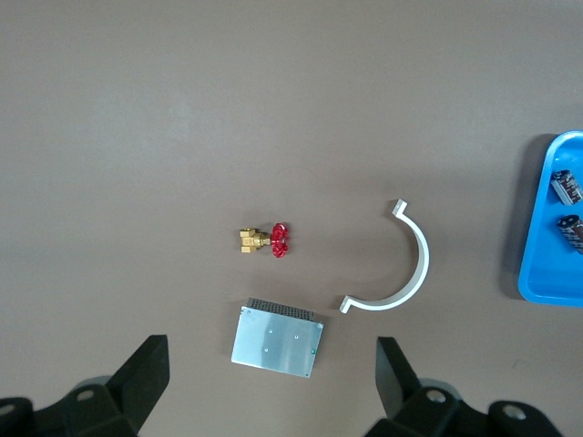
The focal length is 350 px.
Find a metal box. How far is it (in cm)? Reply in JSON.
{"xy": [278, 336], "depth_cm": 55.3}
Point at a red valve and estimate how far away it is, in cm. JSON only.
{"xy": [280, 234], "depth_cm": 52.1}
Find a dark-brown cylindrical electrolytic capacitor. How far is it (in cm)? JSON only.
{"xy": [569, 225], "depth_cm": 52.8}
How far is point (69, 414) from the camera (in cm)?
9.6
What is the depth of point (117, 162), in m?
0.545
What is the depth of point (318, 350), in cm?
59.8
